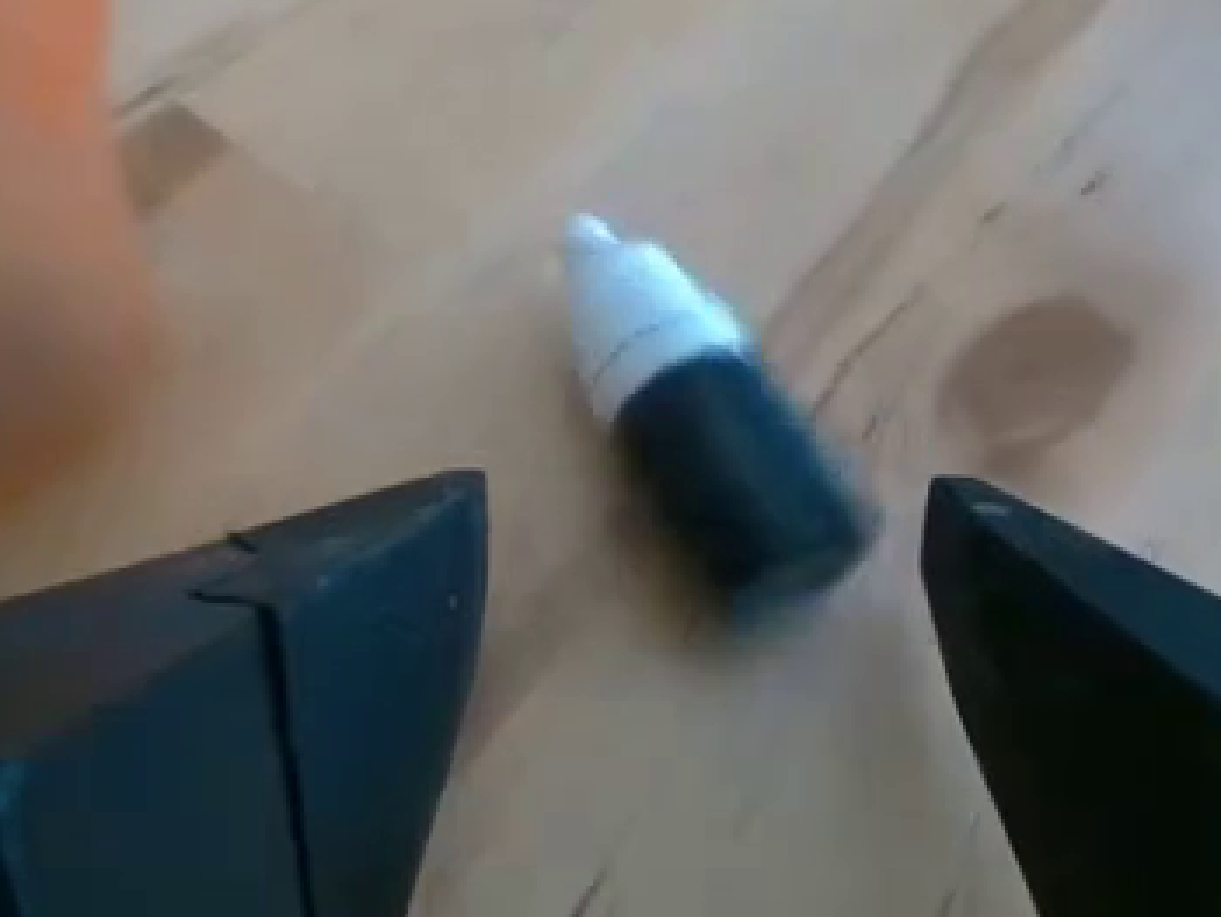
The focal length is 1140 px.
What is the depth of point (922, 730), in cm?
11.3
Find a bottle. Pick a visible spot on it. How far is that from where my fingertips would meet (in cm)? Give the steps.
Where the fingertips would meet: pixel (724, 517), depth: about 10.9 cm
Bottle: pixel (758, 503), depth: about 11.0 cm
Ahead = object depth - fingertip depth = 11.0 - 10.9 = 0.1 cm
Right of the fingertips: about 0.3 cm
Down from the fingertips: about -0.1 cm
Straight-line distance = sqrt(ahead^2 + right^2 + down^2) = sqrt(0.1^2 + 0.3^2 + (-0.1)^2) = 0.3 cm
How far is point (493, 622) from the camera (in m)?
0.12
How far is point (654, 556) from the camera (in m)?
0.12
